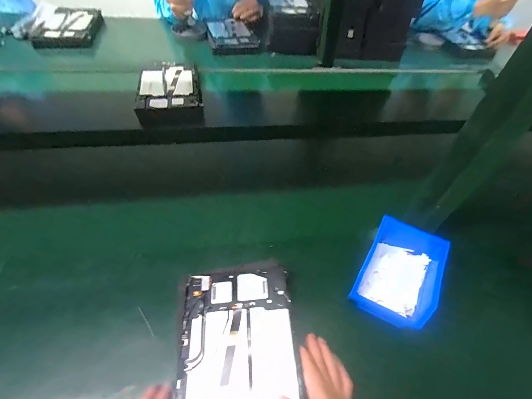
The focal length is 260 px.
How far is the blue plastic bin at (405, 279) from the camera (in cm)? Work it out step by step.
Edges: (425, 231), (385, 322)
Physical span: about 15.1 cm
Span in the image = sqrt((425 - 385)^2 + (322 - 231)^2) = 99 px
Distance = focal length * physical span / span in the image = 260 * 15.1 / 99 = 39.7 cm
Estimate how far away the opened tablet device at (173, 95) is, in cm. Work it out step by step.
Edges: (135, 99), (202, 99)
Physical span: about 18.3 cm
Span in the image = 202 - 135 = 67 px
Distance = focal length * physical span / span in the image = 260 * 18.3 / 67 = 71.0 cm
